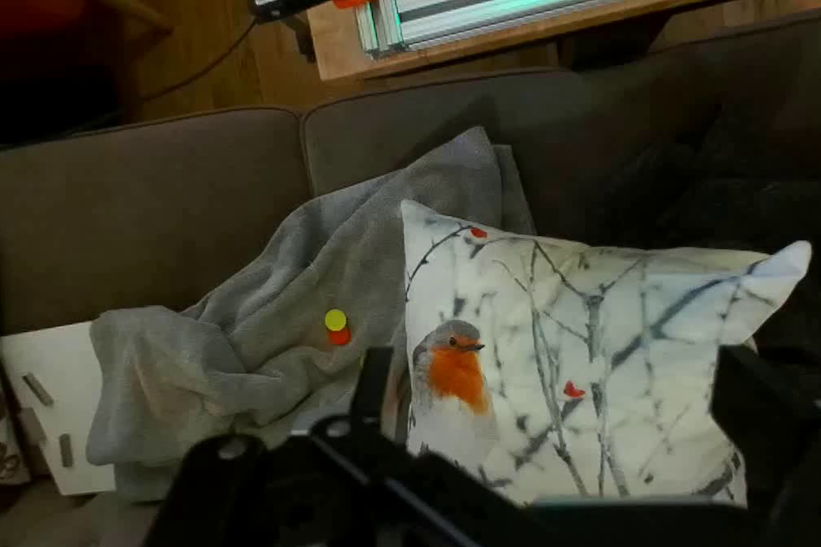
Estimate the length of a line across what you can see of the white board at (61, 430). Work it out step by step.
True size ≈ 29.0 cm
Edge pixels: (43, 329), (73, 495)
Size in pixels = √((73 - 43)² + (495 - 329)²) = 169 px
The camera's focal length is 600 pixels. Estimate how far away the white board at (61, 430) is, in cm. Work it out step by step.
Distance = focal length × true size / size in pixels = 600 × 29.0 / 169 = 103.0 cm
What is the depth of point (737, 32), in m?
0.746
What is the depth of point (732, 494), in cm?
54.6
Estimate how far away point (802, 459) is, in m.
0.098
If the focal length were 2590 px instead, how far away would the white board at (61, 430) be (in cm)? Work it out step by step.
Distance = focal length × true size / size in pixels = 2590 × 29.0 / 169 = 444.4 cm
